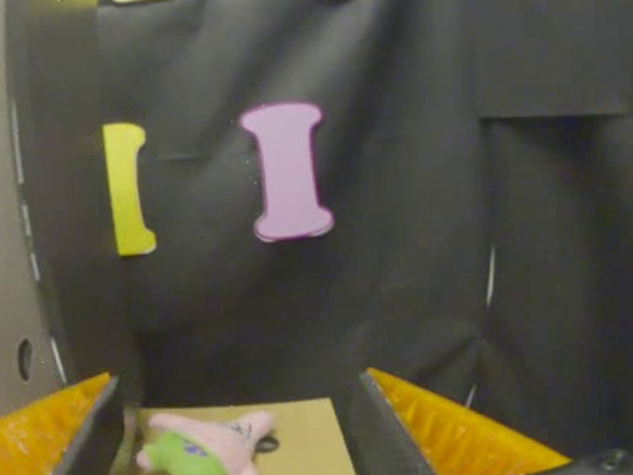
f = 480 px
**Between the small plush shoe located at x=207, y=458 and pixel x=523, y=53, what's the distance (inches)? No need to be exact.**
37 inches.

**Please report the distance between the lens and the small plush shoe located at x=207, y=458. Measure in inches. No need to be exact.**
25 inches.

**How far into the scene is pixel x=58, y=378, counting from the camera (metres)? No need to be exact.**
0.42 metres.

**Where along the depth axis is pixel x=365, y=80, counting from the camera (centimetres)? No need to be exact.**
92 centimetres.

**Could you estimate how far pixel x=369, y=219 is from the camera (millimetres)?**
1012 millimetres.

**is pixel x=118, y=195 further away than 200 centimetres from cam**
No.

